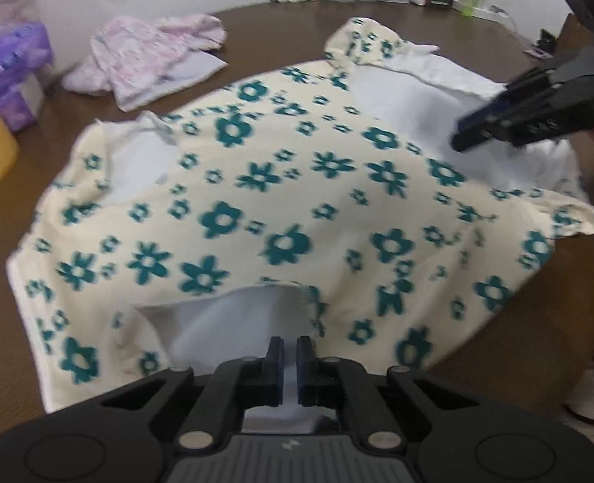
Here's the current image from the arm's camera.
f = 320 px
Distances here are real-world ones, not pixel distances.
Q: how far apart pixel <397, 183> and pixel <138, 442>
Reply in plain English.
A: Around 0.23 metres, point to point.
Q: Please report the distance between the lens and the round brown table at <529, 338>. Reply in plain English.
A: About 0.17 metres.
Q: Tell me the distance from the viewpoint to pixel <452, 17>. Reply in plain English.
A: The camera is 0.62 metres from pixel <452, 17>.
Q: How far from the camera would you say pixel <397, 183> is? Reply in plain English.
A: Pixel <397, 183> sits about 0.23 metres away.
Q: Based on this photo, what's the distance between pixel <473, 404> and the round brown table at <529, 338>? Reply in plain English.
A: I get 0.15 metres.
Q: Depth to pixel <425, 340>, please. Reply in plain English.
A: It's 0.17 metres away.
